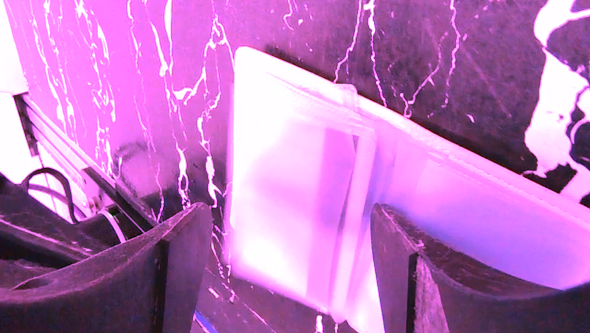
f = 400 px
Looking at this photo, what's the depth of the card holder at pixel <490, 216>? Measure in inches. 4.6 inches.
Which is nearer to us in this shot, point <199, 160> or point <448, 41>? Point <448, 41>.
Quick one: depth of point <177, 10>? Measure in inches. 8.4 inches.
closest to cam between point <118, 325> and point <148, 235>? Point <118, 325>.
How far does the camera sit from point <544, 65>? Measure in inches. 3.9 inches.
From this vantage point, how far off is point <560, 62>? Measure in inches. 3.8 inches.
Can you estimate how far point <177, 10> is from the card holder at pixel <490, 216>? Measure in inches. 7.1 inches.
